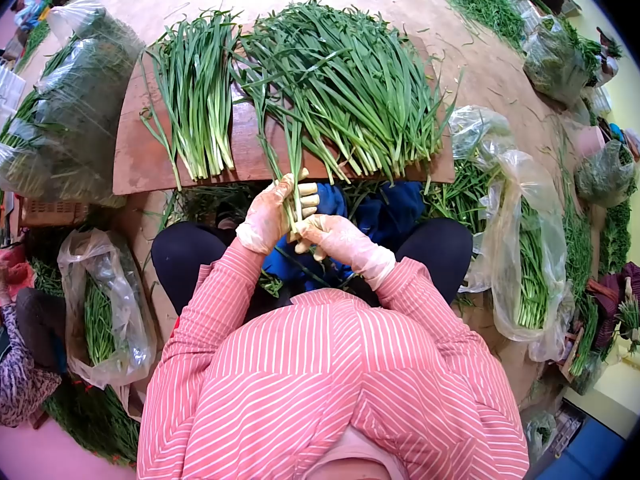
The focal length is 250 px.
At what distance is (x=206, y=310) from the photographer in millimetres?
288

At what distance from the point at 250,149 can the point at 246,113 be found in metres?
0.079

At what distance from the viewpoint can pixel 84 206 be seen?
2.286 feet

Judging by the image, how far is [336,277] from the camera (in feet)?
1.806

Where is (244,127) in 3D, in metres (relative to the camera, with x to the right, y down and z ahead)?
(-0.143, -0.220, 0.427)

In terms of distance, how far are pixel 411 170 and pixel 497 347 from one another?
1.118 metres

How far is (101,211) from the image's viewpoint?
2.342 ft

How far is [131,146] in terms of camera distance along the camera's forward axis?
1.293 ft

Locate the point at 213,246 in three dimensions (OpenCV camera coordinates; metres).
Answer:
(-0.176, 0.010, 0.380)

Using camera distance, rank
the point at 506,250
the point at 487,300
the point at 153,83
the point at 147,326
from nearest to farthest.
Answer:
1. the point at 153,83
2. the point at 506,250
3. the point at 147,326
4. the point at 487,300

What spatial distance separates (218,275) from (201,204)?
542 millimetres

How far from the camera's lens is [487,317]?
0.915m

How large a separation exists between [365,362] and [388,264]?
16.5 cm

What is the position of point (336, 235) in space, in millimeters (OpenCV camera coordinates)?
(24, -6, 348)

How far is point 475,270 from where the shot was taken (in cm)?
68.8

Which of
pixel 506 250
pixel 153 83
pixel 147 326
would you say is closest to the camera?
pixel 153 83

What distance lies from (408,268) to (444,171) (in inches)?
11.15

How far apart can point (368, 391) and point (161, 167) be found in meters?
0.509

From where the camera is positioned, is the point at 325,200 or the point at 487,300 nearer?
the point at 325,200

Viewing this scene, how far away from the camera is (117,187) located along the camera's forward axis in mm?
395

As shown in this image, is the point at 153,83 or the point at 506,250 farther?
the point at 506,250

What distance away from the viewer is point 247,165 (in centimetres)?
43.6
